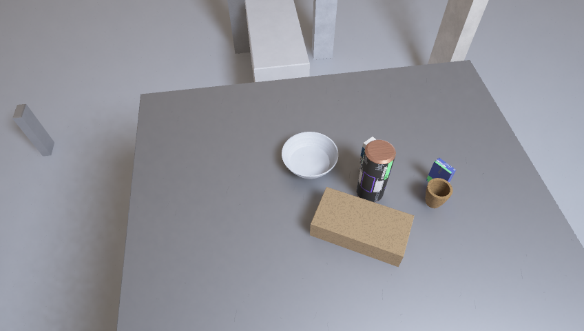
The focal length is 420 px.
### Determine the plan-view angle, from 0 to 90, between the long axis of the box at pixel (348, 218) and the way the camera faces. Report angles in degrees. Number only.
67

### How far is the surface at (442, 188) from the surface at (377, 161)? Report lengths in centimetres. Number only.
17.4

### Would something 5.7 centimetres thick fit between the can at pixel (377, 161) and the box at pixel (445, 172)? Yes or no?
yes

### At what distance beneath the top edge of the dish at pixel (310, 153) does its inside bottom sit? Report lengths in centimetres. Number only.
2.8

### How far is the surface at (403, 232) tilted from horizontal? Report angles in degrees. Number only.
0

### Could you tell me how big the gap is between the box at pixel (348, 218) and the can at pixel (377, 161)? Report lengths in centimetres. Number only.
2.1

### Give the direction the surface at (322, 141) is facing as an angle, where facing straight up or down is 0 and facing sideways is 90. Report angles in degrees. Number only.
63

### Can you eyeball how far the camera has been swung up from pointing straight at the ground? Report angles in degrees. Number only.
36

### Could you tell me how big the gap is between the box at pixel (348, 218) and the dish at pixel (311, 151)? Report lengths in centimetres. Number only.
3.6

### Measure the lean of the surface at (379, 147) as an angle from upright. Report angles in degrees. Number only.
90

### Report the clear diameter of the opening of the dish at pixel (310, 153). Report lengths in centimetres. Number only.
11.0

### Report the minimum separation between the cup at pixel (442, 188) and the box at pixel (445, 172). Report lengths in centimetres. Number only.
0.8

